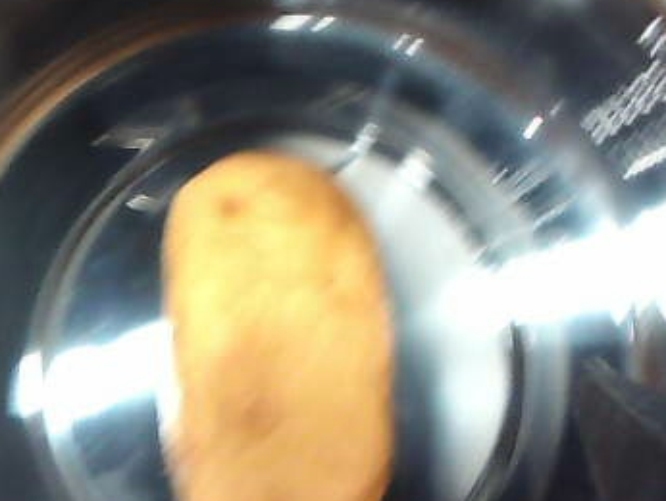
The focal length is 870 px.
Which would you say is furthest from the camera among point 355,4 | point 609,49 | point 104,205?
point 104,205

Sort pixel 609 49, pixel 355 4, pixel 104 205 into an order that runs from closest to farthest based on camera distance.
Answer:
pixel 609 49
pixel 355 4
pixel 104 205

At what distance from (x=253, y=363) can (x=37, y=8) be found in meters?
0.093

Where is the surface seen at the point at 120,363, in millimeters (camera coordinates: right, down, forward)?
(-58, 31, 236)

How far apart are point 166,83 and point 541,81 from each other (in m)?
0.097

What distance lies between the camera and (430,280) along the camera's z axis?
0.260 m

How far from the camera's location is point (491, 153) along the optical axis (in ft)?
0.765

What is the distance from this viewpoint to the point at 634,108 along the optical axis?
199mm

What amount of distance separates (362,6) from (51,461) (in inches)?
5.61

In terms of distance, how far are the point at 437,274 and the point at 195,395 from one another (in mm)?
96

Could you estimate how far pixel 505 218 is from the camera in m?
0.240

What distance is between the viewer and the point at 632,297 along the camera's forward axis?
21.6 cm

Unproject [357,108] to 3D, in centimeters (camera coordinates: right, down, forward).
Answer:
(0.7, -4.0, 24.2)

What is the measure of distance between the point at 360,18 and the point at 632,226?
83 mm

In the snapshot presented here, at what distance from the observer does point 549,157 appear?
0.734 ft

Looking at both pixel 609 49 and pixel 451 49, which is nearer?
pixel 609 49

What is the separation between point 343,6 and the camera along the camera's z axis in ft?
0.718

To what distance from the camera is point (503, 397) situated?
24.9cm

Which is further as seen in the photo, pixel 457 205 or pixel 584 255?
pixel 457 205

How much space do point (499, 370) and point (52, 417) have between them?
0.402ft

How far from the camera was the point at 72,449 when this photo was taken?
0.230 meters

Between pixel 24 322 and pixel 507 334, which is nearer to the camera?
pixel 24 322

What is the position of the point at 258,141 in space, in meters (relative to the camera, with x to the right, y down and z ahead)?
(-0.021, -0.031, 0.247)
